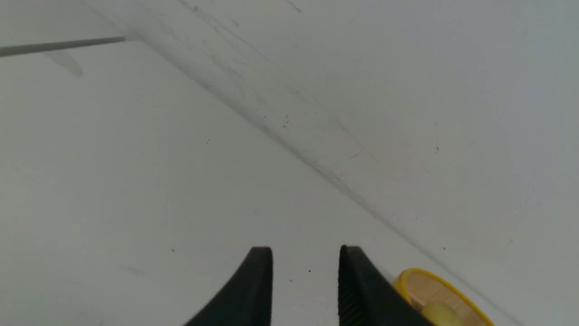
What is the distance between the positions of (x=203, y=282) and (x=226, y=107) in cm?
45.5

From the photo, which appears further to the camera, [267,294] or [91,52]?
[91,52]

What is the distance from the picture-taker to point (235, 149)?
64.4cm

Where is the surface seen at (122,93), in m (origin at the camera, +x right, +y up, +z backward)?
(-0.225, 0.100, -0.547)

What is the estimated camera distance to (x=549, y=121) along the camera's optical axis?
75.1cm

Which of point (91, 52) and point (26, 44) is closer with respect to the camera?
point (26, 44)

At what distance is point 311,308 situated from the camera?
1.437ft

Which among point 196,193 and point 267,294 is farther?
point 196,193

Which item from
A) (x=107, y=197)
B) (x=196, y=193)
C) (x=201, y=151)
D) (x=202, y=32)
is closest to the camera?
(x=107, y=197)

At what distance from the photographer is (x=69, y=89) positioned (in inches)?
18.58

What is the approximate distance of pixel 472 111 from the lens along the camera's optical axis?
0.756m

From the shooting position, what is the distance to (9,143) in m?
0.346

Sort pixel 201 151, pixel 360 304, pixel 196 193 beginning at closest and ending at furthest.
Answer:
1. pixel 360 304
2. pixel 196 193
3. pixel 201 151

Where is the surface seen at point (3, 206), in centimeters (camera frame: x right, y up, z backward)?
(-20.7, -2.8, -29.5)

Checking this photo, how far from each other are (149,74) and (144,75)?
0.018 meters

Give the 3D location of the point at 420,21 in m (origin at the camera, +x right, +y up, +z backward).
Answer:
(0.223, 0.252, -0.708)

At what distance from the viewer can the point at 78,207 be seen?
0.340m

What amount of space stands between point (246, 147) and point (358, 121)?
234 millimetres

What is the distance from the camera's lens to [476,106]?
75.2 cm

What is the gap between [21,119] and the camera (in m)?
0.380

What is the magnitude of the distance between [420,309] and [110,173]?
0.418 meters

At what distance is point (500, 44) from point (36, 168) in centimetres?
71.4

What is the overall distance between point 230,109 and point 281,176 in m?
0.189
